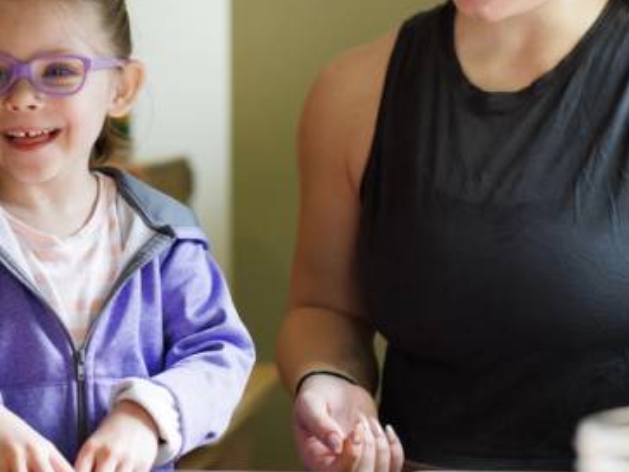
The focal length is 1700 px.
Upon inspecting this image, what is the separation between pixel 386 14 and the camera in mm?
3460

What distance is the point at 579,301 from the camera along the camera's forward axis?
196cm

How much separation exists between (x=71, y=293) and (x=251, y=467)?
1.74m

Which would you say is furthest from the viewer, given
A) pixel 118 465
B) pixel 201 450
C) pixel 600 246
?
pixel 201 450

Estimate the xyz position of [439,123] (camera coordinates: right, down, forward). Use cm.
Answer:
(15, -13, 204)

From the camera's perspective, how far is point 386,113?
6.87 ft

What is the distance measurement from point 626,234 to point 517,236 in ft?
0.39

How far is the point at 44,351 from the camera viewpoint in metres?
1.81

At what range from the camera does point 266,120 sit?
3.56m

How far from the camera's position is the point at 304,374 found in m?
2.05

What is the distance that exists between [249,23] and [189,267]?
1702mm

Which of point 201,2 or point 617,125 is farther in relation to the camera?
point 201,2

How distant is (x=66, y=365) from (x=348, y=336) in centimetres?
47

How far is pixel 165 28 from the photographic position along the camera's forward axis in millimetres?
3673

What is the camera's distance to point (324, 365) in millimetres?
2080

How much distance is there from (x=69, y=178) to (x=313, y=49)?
1.67m

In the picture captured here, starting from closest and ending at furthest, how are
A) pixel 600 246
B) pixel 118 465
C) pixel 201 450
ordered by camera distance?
1. pixel 118 465
2. pixel 600 246
3. pixel 201 450

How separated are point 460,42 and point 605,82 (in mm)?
197

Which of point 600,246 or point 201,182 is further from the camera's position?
point 201,182

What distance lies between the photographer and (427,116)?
2.05 metres

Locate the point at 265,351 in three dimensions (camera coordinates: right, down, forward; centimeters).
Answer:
(-10, 24, 361)

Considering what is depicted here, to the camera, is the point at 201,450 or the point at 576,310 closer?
the point at 576,310

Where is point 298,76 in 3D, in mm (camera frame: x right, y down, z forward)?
(-34, -331, 3543)
